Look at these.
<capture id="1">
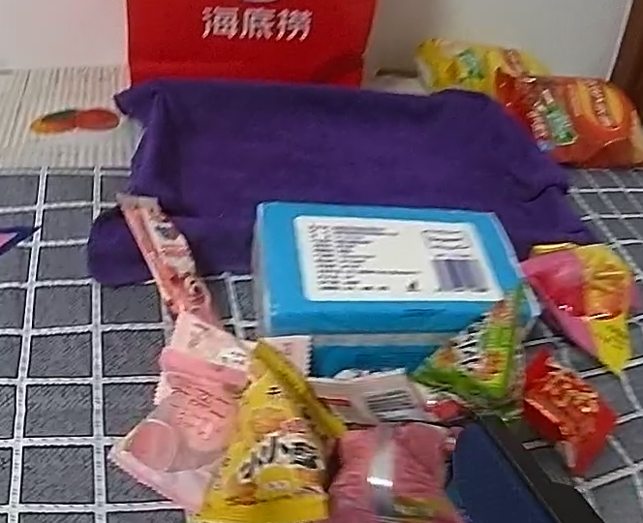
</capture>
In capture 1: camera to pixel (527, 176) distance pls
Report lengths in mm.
About 500 millimetres.
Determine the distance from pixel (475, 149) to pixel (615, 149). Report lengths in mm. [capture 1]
The distance is about 176 millimetres.
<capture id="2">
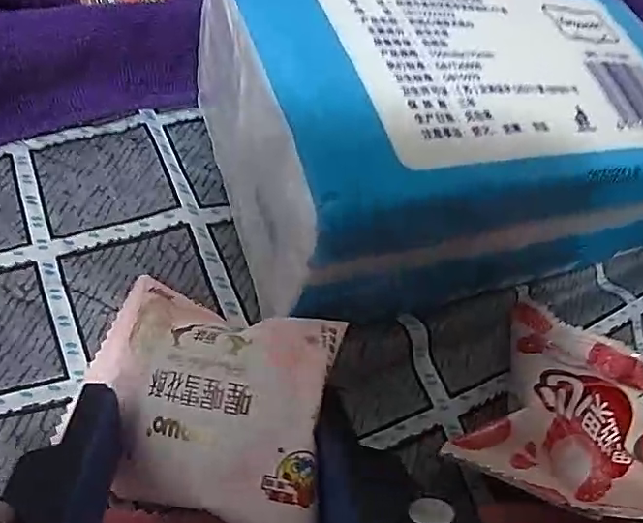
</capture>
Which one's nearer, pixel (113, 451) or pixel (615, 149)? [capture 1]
The closer one is pixel (113, 451).
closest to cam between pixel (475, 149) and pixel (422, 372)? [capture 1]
Pixel (422, 372) sits closer.
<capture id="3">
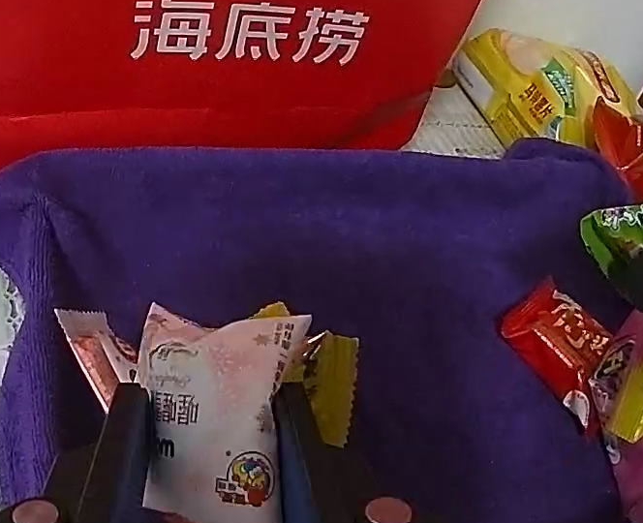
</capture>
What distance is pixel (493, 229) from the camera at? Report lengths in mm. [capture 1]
371 millimetres.
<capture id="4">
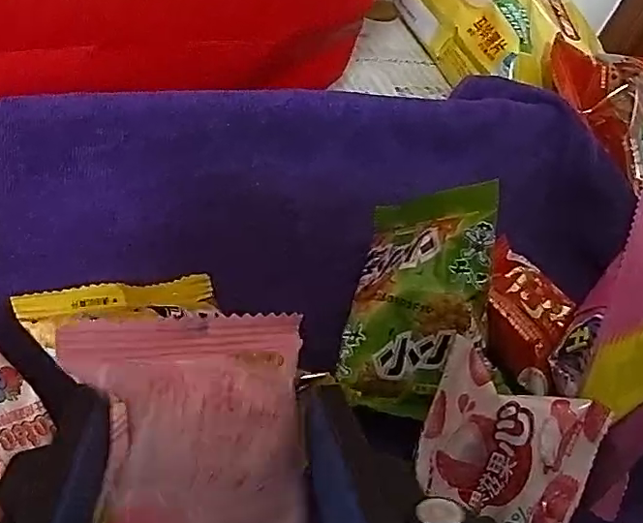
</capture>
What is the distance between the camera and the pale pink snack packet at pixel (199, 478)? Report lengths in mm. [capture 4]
Somewhere near 97 millimetres.
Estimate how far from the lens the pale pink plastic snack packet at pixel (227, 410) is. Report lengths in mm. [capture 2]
108 millimetres.
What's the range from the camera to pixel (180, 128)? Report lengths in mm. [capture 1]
About 486 millimetres.
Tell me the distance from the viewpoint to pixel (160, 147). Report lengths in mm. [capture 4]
Somewhere near 211 millimetres.
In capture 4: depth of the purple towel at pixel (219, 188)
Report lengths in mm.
Looks like 226 millimetres.
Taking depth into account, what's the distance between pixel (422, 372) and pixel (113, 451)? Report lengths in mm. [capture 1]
About 171 millimetres.
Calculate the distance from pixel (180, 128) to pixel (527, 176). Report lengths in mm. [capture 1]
Roughly 304 millimetres in a straight line.
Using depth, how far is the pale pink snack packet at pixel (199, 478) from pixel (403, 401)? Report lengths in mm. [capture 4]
They're about 111 millimetres apart.
